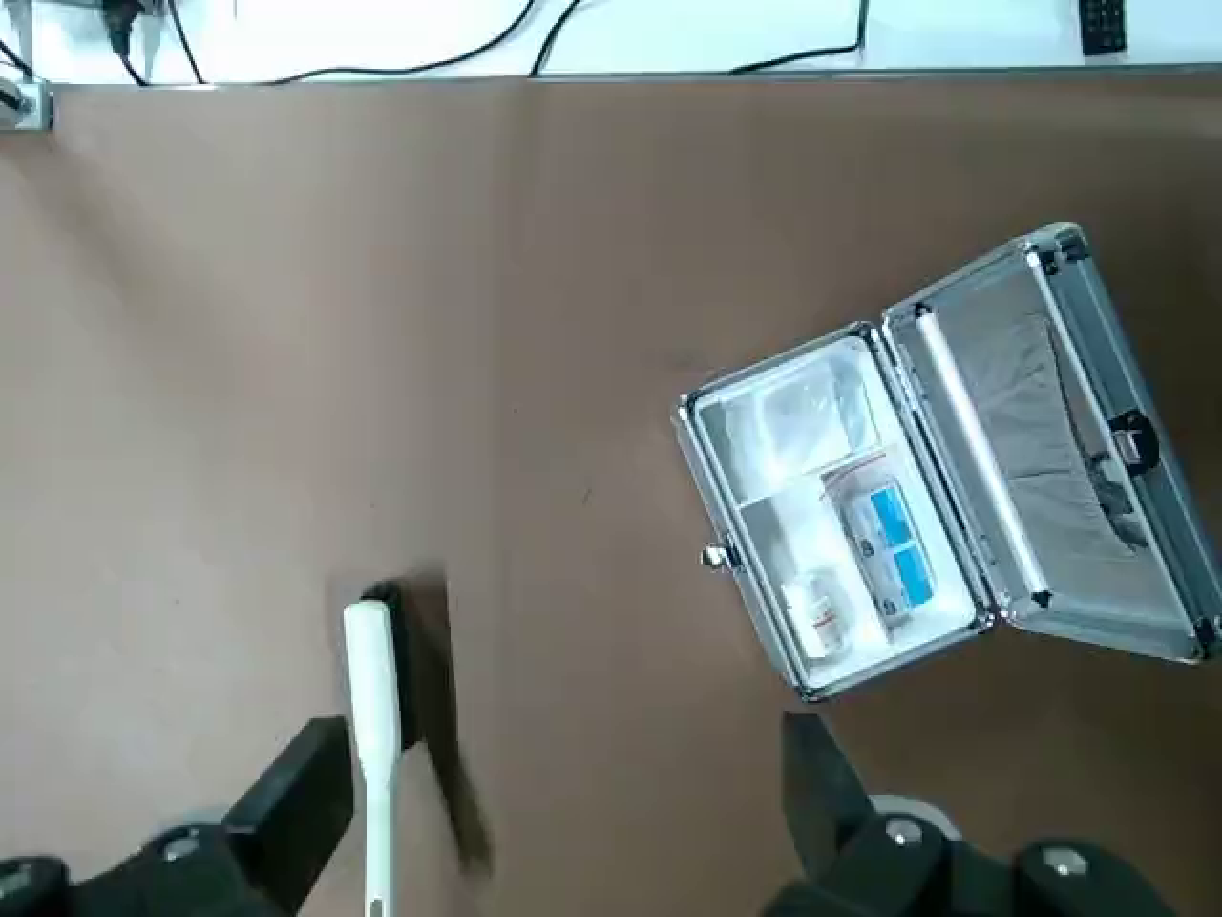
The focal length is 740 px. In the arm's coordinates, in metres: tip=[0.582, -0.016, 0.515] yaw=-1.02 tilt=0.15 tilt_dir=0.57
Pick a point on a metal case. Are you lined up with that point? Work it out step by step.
Metal case: at (999, 396)
Spot straight below the gripper: (609, 544)
Error right in the image ≈ 0.267 m
Error up in the image ≈ 0.110 m
Image right, in the arm's axes = (cos(yaw), sin(yaw)) = (cos(-1.02), sin(-1.02)) = (0.523, -0.852)
Image up, in the arm's axes = (-sin(yaw), cos(yaw)) = (0.852, 0.523)
Move = error right × image right + error up × image up = 0.267 × (0.523, -0.852) + 0.110 × (0.852, 0.523) = (0.233, -0.170) m
Goal = tip + move = (0.582, -0.016) + (0.233, -0.170) = (0.815, -0.186) m
Distance to move = √(0.233² + (-0.170)²) = 0.288 m
Lined up (within 0.02 m)? 0.288 ≥ 0.02, so no
